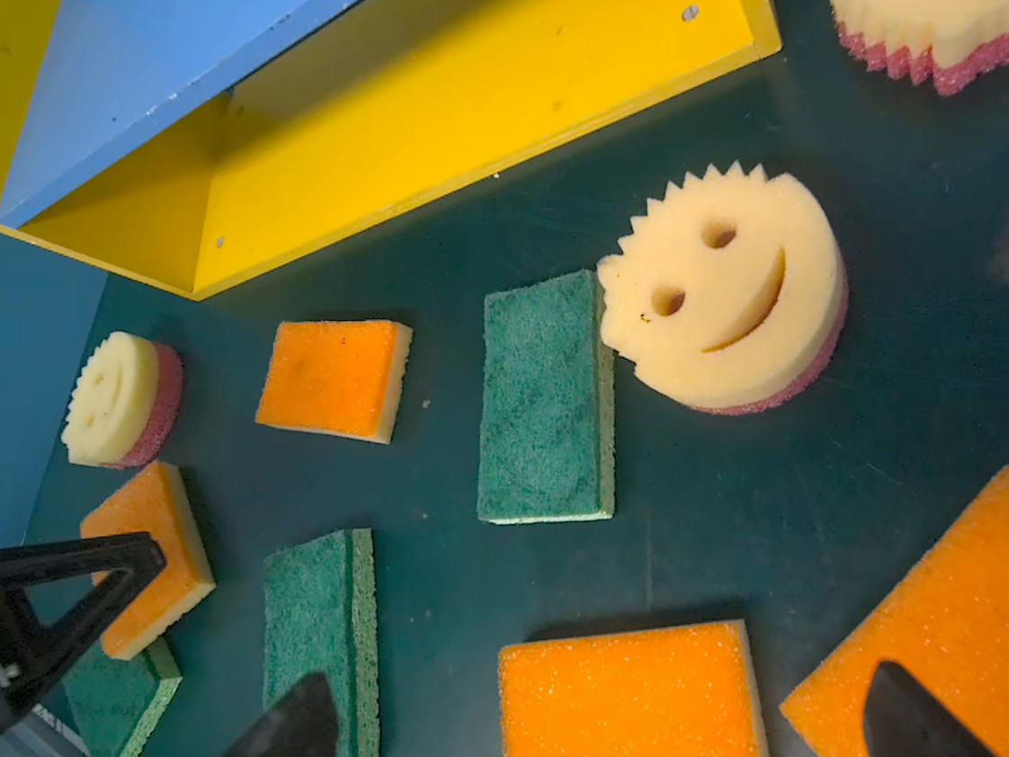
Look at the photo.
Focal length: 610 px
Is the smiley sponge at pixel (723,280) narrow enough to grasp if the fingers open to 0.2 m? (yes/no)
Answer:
Yes
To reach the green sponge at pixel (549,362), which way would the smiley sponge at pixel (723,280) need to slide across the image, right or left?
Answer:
Left
